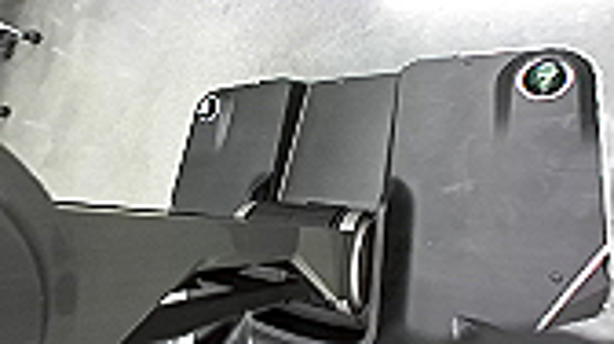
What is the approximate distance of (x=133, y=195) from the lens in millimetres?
1139

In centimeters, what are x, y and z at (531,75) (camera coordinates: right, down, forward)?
(27.0, -11.7, 39.4)

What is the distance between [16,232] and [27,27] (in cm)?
233.3

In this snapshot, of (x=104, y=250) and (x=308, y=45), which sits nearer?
(x=104, y=250)

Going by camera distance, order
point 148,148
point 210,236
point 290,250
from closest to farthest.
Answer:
1. point 210,236
2. point 290,250
3. point 148,148

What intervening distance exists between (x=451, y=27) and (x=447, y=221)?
0.543 metres

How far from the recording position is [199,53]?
1111 millimetres

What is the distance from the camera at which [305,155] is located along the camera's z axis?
0.561 meters

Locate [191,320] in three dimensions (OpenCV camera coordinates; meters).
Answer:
(-0.076, 0.099, 0.220)

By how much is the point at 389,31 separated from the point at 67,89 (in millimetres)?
1433

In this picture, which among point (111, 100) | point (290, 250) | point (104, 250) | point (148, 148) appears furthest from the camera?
point (111, 100)

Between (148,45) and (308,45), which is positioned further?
(148,45)

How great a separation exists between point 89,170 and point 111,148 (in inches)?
5.68

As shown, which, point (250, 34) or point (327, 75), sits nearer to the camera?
point (327, 75)

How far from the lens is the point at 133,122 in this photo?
1208 mm

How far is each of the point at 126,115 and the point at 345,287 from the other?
1.191 meters

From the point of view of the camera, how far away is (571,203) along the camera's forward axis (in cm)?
35.0

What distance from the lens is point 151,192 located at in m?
1.104

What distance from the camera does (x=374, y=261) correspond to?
380 millimetres

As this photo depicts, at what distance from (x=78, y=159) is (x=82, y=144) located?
0.061 metres

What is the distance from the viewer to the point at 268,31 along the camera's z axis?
986 mm

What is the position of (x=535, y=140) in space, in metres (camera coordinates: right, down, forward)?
(0.266, -0.037, 0.382)

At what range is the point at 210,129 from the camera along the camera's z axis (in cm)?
63.8
